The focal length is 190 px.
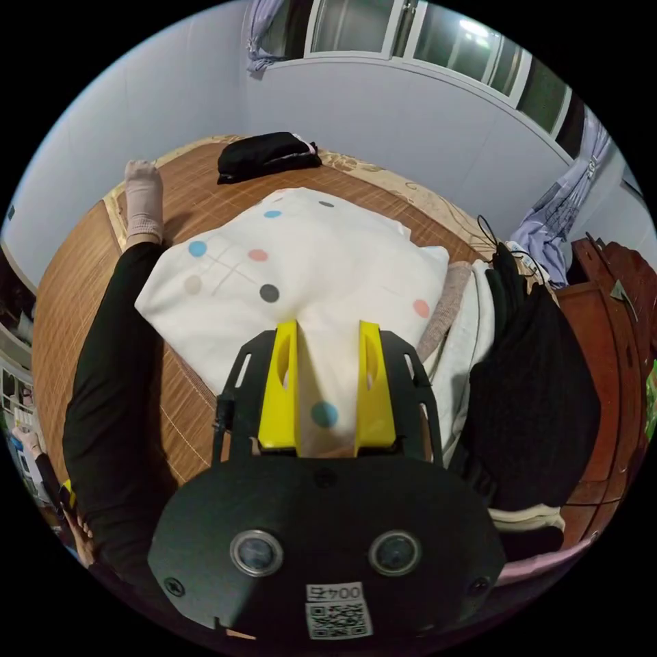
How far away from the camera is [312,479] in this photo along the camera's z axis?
45 mm

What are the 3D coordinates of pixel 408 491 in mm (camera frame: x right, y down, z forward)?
(22, 44, 40)

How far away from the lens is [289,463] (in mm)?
48

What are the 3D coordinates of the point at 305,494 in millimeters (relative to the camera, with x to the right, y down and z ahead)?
(-7, 44, 41)

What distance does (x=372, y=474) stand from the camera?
0.04 m

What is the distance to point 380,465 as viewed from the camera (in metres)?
0.05

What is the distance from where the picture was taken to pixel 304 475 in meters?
0.04

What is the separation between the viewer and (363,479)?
4.5cm

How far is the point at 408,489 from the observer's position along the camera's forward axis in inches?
1.61

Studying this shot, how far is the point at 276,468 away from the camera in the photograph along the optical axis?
0.153ft

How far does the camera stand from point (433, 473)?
1.74 inches
